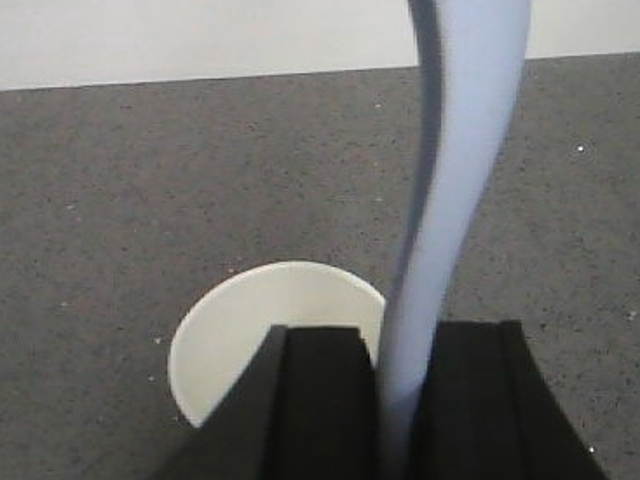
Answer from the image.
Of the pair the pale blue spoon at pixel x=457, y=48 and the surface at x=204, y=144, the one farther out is the surface at x=204, y=144.
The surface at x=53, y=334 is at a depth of 509 mm.
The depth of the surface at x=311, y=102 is 656 mm.
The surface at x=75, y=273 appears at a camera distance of 541 mm.
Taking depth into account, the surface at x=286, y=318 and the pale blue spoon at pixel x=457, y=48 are 305 mm apart.
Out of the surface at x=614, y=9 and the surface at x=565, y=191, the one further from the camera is the surface at x=614, y=9.
